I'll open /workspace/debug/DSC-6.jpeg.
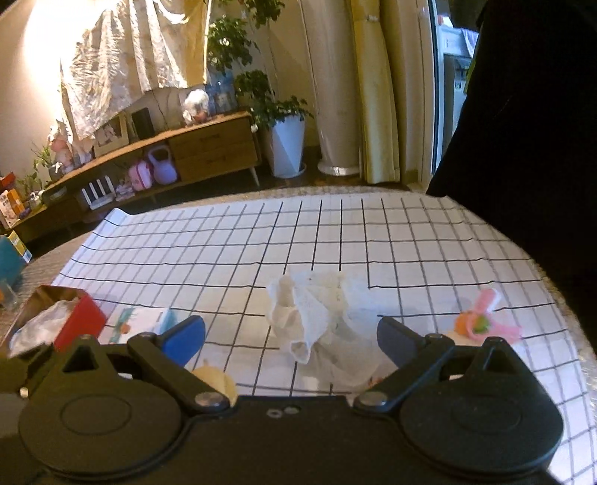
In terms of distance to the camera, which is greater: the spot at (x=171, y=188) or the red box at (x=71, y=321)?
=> the spot at (x=171, y=188)
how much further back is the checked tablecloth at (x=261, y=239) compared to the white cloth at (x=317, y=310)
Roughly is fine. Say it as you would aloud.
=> eight inches
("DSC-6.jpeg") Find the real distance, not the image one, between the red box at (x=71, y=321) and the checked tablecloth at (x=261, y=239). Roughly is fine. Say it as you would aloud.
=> thirteen inches
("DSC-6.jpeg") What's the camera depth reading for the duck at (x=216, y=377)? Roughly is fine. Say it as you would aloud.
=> nine inches
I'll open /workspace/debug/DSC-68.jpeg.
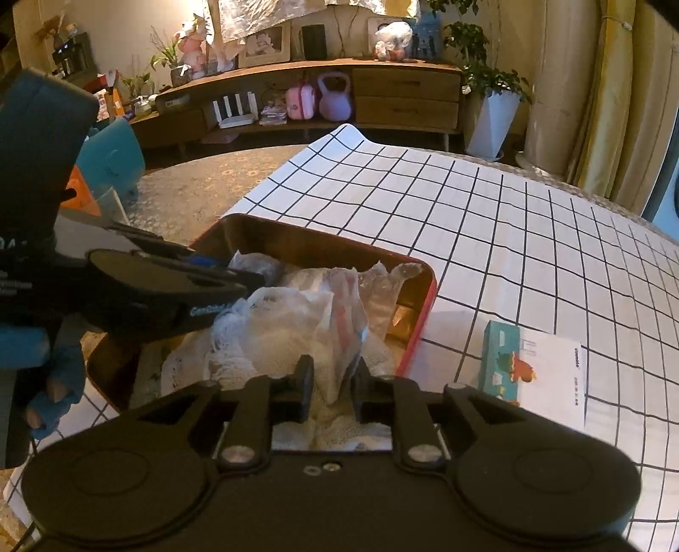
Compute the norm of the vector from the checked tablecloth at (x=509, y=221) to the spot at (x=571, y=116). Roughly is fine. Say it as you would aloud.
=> fifty-four inches
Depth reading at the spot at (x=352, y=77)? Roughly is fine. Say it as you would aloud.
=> forty-nine inches
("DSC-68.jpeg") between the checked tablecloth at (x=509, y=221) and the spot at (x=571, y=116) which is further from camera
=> the spot at (x=571, y=116)
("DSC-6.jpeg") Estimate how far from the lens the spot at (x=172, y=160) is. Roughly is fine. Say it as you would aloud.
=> sixty-one inches
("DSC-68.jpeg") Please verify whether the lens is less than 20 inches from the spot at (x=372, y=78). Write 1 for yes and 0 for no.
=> 0
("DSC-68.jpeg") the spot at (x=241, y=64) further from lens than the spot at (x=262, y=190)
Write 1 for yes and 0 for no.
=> 1
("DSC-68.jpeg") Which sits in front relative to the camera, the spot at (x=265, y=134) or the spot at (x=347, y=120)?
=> the spot at (x=347, y=120)
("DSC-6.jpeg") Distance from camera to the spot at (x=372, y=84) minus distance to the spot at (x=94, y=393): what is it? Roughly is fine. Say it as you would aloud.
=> forty-six inches
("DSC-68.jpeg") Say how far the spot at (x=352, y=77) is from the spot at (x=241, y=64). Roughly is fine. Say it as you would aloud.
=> thirty inches
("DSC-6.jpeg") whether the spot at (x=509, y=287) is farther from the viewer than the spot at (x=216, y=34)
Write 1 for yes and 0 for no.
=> 0
